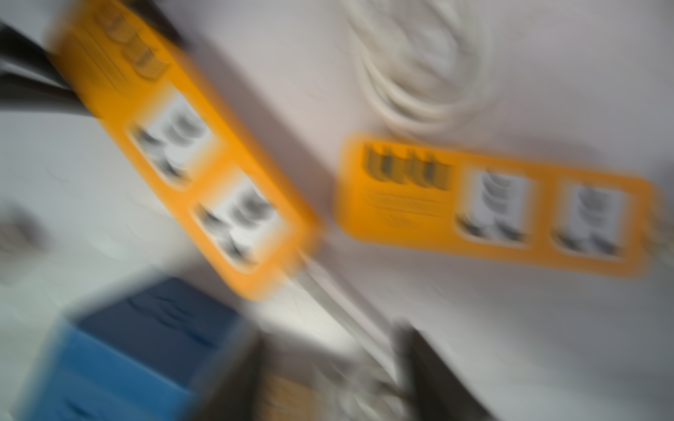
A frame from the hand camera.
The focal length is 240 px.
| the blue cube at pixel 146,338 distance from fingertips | 8.5 cm |
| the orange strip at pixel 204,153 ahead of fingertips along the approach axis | 5.3 cm |
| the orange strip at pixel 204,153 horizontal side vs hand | left |
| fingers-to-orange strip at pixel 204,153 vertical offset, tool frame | up 5.8 cm |
